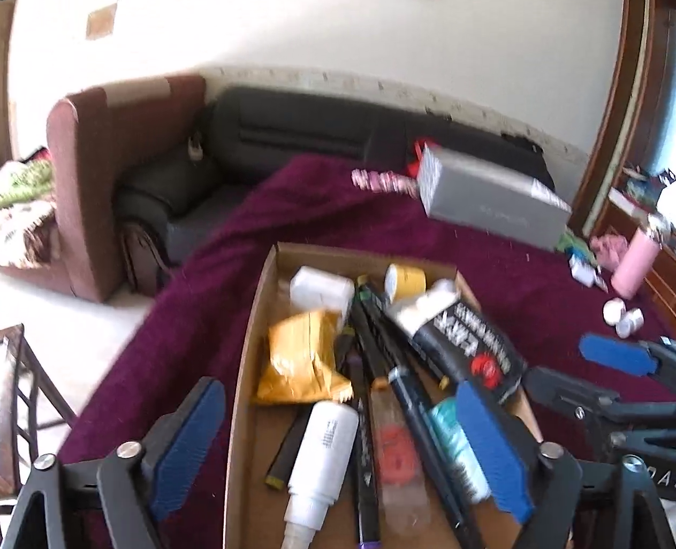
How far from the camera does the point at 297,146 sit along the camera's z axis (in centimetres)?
143.6

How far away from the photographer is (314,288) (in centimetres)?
25.6

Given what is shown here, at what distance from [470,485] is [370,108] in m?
1.575

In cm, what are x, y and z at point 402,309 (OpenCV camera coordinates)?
(5.4, 2.9, 27.0)

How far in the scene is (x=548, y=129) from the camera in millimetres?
1478

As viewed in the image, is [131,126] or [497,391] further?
[131,126]

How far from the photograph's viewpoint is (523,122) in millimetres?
1491

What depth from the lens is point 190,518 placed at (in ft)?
0.428

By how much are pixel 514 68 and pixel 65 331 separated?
2516 millimetres

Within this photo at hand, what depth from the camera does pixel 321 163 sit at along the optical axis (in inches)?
27.16

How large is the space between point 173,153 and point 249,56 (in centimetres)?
69.8

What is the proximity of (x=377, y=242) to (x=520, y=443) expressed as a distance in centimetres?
37.9

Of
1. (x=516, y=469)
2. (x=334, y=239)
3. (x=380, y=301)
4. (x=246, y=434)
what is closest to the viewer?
(x=516, y=469)

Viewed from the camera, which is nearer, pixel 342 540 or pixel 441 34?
pixel 342 540

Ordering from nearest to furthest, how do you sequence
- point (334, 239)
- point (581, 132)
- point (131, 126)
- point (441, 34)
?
point (334, 239) → point (131, 126) → point (441, 34) → point (581, 132)

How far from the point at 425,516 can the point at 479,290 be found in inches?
11.84

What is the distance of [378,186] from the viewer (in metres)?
0.620

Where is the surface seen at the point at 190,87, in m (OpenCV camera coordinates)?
(-0.736, -0.955, 1.341)

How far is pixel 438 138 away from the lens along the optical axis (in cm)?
142.8

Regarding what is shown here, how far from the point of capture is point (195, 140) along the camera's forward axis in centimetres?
137.6

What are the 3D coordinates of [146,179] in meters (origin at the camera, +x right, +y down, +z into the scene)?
(-0.738, -0.377, 1.076)

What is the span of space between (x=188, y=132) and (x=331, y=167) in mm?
1143

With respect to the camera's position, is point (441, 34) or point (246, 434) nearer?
point (246, 434)
